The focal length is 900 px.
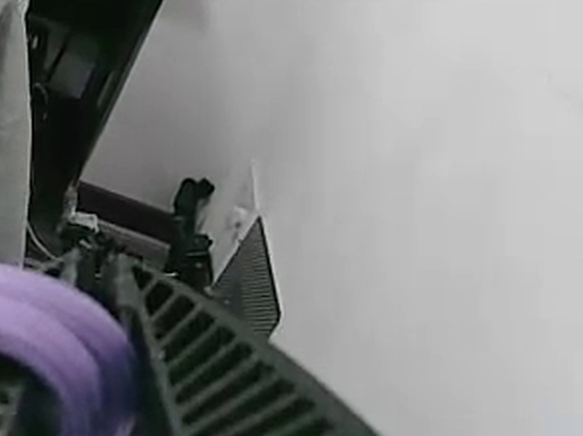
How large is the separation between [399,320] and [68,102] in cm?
111.1

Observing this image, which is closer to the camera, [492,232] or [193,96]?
[492,232]

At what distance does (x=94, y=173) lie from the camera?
2.00 metres

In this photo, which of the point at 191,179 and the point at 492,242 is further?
the point at 191,179

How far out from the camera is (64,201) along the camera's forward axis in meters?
1.85

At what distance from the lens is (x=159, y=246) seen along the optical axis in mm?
1876

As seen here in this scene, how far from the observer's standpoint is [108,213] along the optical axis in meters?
1.89

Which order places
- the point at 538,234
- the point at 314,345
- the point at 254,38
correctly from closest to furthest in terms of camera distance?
1. the point at 538,234
2. the point at 314,345
3. the point at 254,38

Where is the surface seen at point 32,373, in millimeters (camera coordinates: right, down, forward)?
(-30, 18, 103)

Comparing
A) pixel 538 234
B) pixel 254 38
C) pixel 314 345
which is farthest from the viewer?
pixel 254 38

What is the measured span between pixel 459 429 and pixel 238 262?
771mm

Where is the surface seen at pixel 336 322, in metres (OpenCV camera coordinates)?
(0.055, 0.133, 1.201)

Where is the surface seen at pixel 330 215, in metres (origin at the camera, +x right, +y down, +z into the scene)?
(0.056, -0.005, 1.337)

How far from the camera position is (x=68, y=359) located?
10.6 centimetres

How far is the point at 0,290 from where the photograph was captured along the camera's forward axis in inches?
4.31

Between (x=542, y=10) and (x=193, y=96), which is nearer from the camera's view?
(x=542, y=10)

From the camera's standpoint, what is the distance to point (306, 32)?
169.3 cm

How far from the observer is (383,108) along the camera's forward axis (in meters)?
1.30

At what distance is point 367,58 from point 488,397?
0.67 meters

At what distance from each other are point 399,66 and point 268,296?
16.09 inches

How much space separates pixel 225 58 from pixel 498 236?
3.518 feet

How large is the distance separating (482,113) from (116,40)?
1026 millimetres

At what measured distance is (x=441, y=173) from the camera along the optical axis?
1.10m
